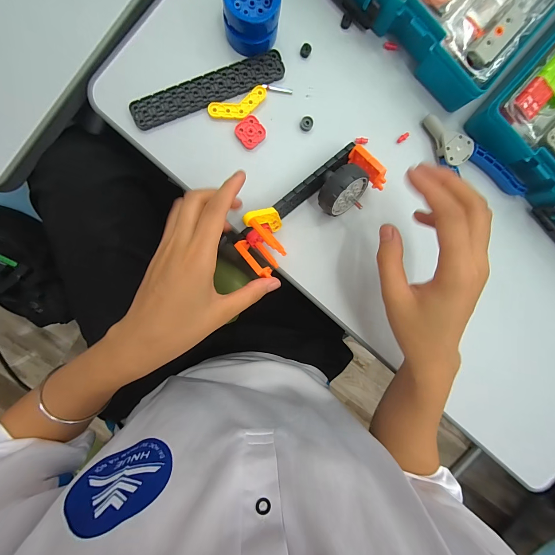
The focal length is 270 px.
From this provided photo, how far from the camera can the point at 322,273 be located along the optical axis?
0.30 metres

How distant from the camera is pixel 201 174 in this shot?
275 millimetres

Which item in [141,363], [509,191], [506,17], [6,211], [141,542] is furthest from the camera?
[6,211]

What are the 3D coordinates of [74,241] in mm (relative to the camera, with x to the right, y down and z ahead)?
(-216, -38, 291)

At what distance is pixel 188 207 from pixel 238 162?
90mm

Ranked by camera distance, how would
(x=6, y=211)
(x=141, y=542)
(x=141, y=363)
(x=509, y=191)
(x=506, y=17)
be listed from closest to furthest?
1. (x=141, y=542)
2. (x=141, y=363)
3. (x=506, y=17)
4. (x=509, y=191)
5. (x=6, y=211)

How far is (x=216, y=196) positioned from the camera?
0.22m

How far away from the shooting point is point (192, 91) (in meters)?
0.26

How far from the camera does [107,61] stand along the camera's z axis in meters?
0.25

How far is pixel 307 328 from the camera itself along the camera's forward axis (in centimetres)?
45.0

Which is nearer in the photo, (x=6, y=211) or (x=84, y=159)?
(x=84, y=159)

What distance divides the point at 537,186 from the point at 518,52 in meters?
0.13

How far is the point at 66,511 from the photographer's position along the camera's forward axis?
0.582ft

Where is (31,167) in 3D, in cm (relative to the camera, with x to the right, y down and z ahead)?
(-24.5, -11.0, 27.2)

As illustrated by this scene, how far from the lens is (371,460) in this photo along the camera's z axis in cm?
26.1

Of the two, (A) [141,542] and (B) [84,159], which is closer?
(A) [141,542]

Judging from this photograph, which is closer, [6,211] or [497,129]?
[497,129]

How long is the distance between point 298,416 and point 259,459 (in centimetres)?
7.5

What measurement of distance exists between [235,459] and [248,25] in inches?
14.73

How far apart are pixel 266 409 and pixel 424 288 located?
0.665 ft

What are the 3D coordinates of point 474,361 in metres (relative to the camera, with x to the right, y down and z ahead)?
(0.329, 0.140, 0.455)

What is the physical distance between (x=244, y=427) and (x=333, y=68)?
1.187 ft

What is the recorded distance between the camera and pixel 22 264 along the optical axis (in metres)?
0.48
